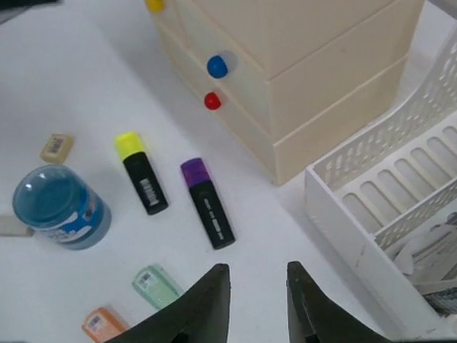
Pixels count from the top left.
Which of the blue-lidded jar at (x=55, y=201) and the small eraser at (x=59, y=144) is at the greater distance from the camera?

small eraser

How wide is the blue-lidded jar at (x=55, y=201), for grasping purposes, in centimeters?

6.0

